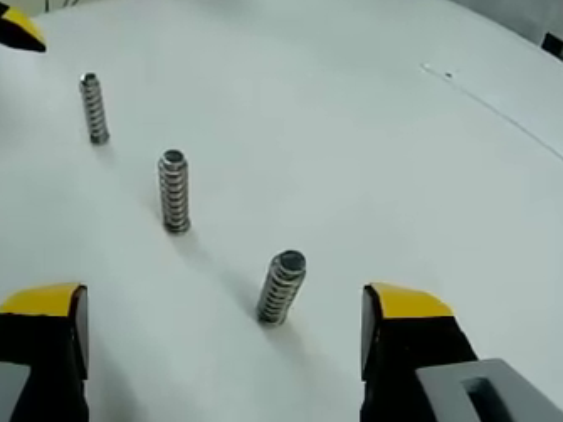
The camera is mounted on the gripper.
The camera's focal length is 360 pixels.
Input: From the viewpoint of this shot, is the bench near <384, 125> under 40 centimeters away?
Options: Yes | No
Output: Yes
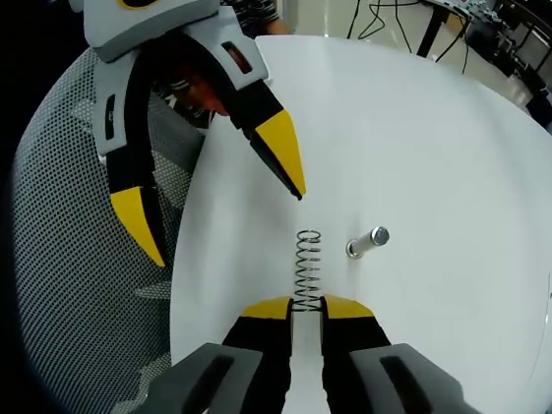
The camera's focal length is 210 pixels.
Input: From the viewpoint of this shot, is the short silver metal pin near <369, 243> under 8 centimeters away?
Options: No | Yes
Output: No
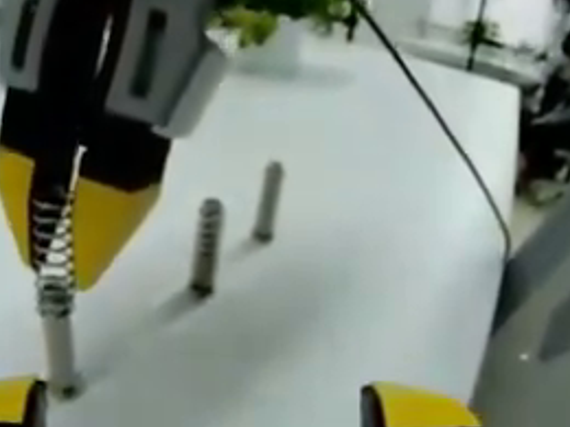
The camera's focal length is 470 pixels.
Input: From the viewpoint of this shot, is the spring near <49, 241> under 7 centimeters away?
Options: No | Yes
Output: No
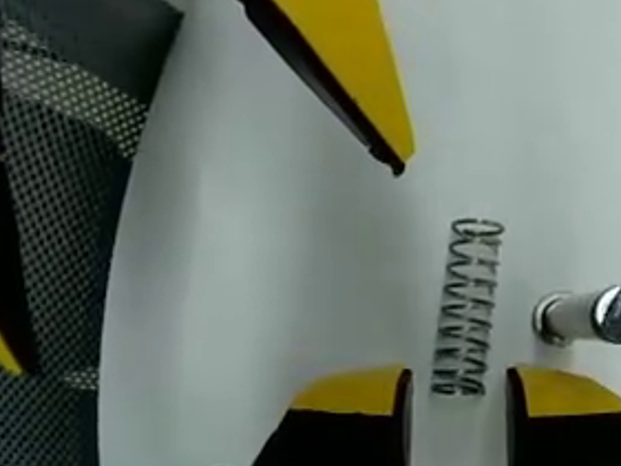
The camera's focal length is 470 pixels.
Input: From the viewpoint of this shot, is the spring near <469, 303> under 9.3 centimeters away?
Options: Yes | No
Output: No
